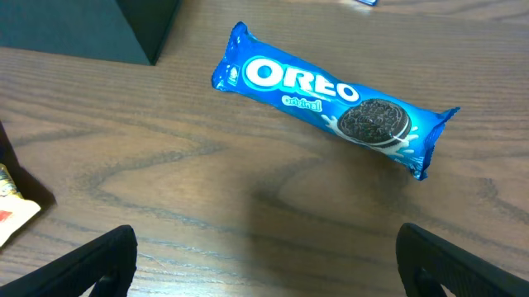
**Looking at the image, does the blue Oreo pack at pixel [331, 94] sit to the right of the end effector? Answer yes or no.**
Yes.

**How much more must the gripper move forward for its fingers to be level with the blue Oreo pack at pixel [331, 94]?**
0.12 m from the fingertips.

